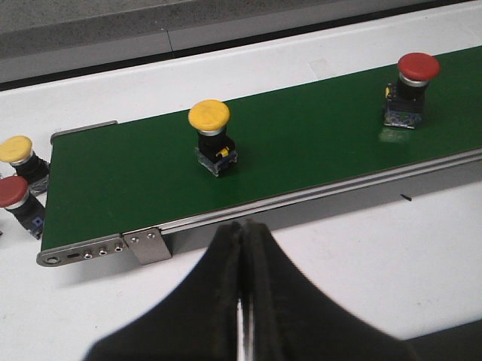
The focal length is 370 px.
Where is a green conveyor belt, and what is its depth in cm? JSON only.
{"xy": [124, 177], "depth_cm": 39.1}
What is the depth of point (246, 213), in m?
0.37
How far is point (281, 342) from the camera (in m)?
0.06
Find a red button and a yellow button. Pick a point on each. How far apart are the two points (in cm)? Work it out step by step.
Red button: pixel (419, 67), depth: about 35.6 cm
Yellow button: pixel (208, 116), depth: about 33.2 cm
Gap across the image: about 20.6 cm
Depth gap = 35.6 - 33.2 = 2.4 cm
Distance = sqrt(gap across the image^2 + depth gap^2) = sqrt(20.6^2 + 2.4^2) = 20.7 cm
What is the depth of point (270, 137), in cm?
41.2
